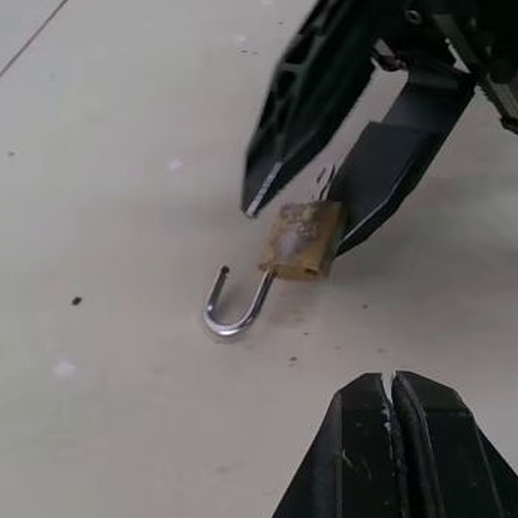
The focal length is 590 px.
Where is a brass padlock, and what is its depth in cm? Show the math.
Location: (305, 239)
Edges: (289, 280), (315, 202)
Apparent span = √((315 - 289)² + (280 - 202)²) = 82 px
True span ≈ 2.5 cm
Depth = focal length · true span / apparent span = 590 · 2.5 / 82 = 18.0 cm
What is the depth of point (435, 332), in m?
0.18
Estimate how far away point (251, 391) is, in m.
0.17
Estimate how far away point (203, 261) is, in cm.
19.3
